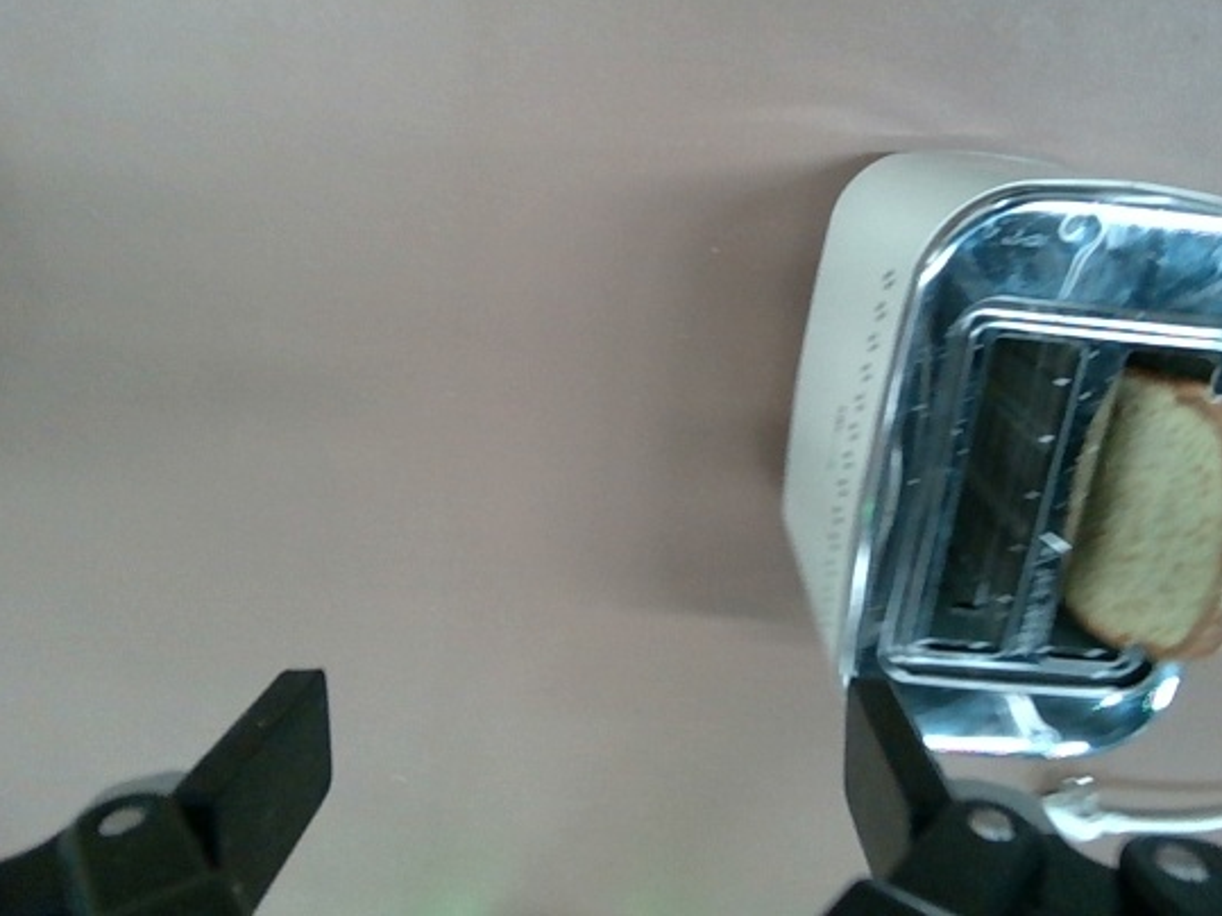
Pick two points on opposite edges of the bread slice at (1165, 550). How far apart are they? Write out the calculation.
Actual size ≈ 10.2 cm
Edges: (1146, 649), (1199, 384)
Size in pixels = sqrt((1199 - 1146)^2 + (649 - 384)^2) = 270 px
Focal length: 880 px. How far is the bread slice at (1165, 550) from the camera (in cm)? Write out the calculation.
Distance = focal length * actual size / size in pixels = 880 * 10.2 / 270 = 33.2 cm
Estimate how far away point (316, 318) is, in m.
0.492
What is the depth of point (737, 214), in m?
0.480
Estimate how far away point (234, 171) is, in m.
0.465
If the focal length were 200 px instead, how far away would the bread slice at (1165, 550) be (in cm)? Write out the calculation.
Distance = focal length * actual size / size in pixels = 200 * 10.2 / 270 = 7.6 cm
